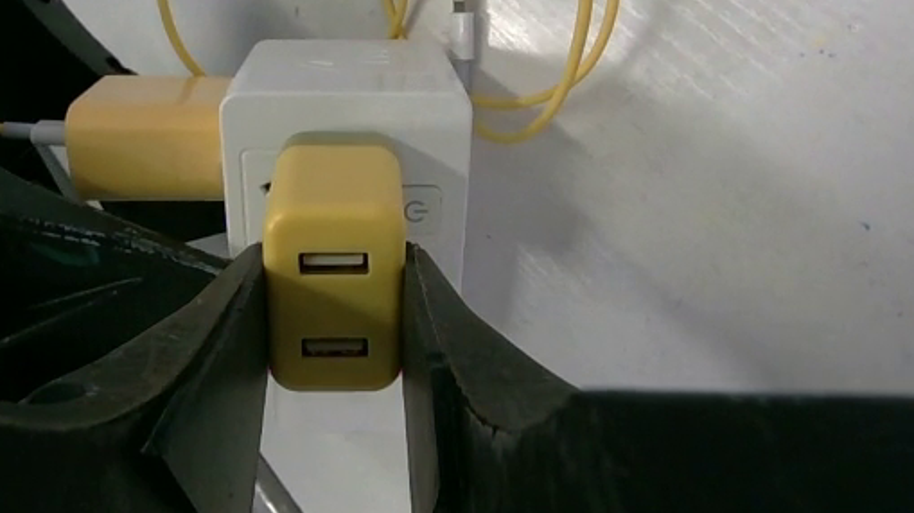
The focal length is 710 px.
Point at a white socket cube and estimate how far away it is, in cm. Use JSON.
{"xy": [349, 85], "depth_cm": 16.4}
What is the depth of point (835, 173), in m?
0.164
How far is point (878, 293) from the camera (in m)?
0.163
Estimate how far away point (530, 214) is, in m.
0.214
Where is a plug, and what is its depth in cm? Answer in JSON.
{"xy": [333, 284], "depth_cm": 12.0}
